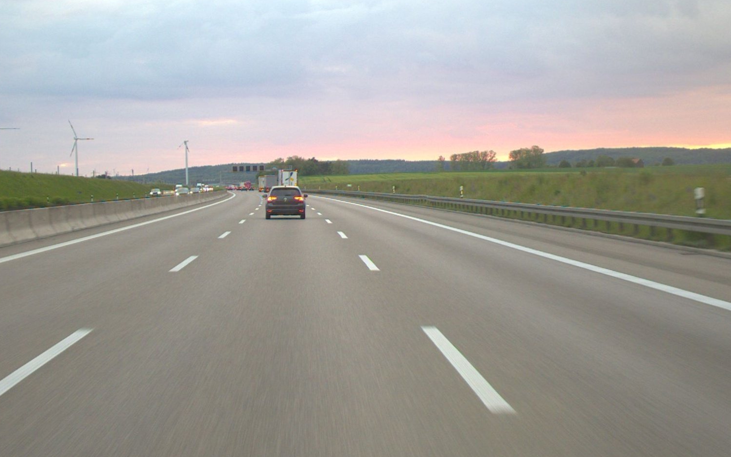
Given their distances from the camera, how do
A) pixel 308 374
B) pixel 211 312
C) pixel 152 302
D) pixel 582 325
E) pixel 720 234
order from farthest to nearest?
pixel 720 234 → pixel 152 302 → pixel 211 312 → pixel 582 325 → pixel 308 374

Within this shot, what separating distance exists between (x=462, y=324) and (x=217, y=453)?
8.13 metres

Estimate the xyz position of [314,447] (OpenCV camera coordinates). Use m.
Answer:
(-0.29, 1.22, 9.40)

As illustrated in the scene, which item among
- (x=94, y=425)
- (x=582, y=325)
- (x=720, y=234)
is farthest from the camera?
(x=720, y=234)

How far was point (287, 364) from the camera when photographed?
44.4ft

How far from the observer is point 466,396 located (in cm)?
1150

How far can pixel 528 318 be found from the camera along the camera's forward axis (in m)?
18.3

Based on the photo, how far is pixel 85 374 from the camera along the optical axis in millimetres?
12840

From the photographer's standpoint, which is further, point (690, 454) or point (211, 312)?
point (211, 312)

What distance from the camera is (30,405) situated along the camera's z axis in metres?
11.1

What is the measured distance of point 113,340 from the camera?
15516mm

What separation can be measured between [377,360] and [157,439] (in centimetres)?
434

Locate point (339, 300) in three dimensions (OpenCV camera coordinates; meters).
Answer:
(-0.31, 0.88, 20.52)

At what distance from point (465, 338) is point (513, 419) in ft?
17.7

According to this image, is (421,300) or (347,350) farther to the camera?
(421,300)

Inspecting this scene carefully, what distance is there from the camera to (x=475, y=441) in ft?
31.9

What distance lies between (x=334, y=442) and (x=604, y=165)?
61113mm

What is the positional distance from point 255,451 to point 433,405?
2.13m

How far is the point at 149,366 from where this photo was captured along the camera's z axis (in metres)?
13.4

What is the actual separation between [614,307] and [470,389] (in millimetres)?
8164

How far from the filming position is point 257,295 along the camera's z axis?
70.8ft

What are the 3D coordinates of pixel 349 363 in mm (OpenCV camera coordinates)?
(-131, 1095, 13584)
